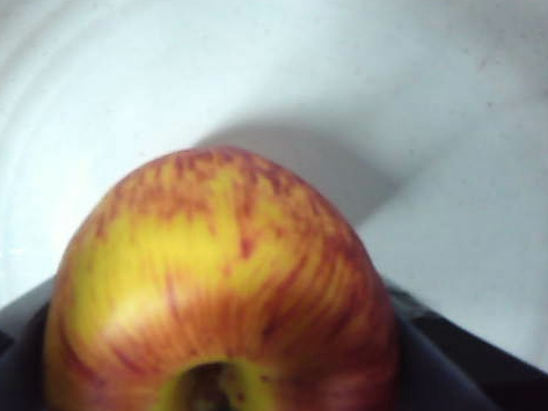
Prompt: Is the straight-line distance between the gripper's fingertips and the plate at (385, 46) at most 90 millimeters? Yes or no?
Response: yes

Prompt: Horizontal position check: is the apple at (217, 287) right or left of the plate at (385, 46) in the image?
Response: left

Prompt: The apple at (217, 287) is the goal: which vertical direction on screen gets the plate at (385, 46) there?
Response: down

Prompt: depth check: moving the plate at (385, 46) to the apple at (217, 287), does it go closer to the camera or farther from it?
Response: closer

